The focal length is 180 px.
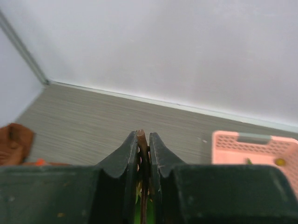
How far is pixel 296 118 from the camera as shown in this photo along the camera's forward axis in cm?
56.8

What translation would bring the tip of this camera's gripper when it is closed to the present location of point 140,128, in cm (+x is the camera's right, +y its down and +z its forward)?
(-1.7, 3.1, 47.7)

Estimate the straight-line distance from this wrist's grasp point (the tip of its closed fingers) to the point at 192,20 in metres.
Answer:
0.41

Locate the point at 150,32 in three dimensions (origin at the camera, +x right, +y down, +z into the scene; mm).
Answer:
(13, -231, 517)

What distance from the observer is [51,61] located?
76.7cm

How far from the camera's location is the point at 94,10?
0.52 metres

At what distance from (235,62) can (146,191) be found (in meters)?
0.49

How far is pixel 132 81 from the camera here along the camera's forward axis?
2.270ft

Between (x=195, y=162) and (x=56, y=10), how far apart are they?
62.7 centimetres

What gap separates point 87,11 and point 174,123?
1.439 feet

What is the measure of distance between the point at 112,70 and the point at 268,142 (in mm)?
551

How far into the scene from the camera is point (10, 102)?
2.456 ft

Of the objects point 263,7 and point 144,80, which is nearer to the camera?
point 263,7

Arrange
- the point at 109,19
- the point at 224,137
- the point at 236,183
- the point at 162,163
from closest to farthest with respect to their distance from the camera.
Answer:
the point at 236,183 < the point at 162,163 < the point at 224,137 < the point at 109,19

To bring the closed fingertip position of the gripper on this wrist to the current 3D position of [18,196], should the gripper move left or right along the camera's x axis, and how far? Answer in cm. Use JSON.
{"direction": "left", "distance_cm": 2.0}

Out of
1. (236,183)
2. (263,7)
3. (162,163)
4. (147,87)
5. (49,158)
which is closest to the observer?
(236,183)

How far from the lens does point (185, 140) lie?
58.0 centimetres

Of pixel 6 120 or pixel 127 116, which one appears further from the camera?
pixel 6 120

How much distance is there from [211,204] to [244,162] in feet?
1.85

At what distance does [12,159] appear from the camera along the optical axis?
0.57m

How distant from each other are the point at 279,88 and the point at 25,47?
3.028 feet

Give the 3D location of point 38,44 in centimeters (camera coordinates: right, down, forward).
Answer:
(-42.6, -27.4, 71.3)

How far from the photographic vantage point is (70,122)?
67.9cm

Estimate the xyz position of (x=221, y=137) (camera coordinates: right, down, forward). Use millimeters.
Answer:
(205, 64, 498)

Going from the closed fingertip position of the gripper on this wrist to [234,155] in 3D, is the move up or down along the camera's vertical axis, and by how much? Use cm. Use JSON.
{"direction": "down", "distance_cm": 10.3}

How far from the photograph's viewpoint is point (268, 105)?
568mm
